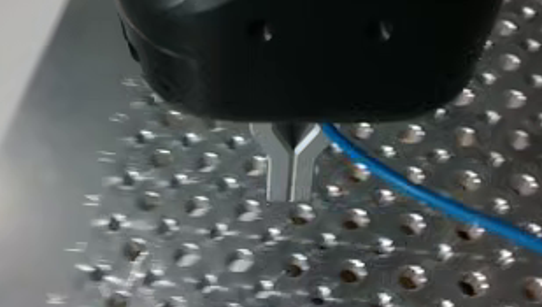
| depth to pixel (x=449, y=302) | 18.0cm |
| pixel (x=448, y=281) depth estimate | 18.4cm |
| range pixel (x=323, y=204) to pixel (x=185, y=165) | 5.8cm |
